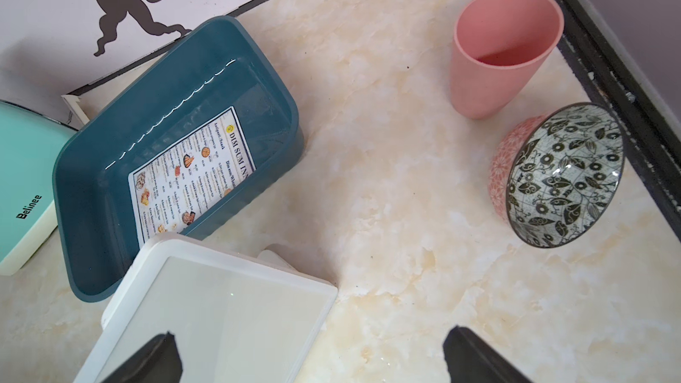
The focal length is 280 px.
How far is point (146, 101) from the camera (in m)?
0.440
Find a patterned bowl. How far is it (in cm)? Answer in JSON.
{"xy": [558, 160], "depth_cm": 28.3}
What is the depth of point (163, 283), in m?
0.167
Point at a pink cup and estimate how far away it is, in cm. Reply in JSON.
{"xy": [507, 32], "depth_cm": 27.0}
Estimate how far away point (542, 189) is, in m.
0.291
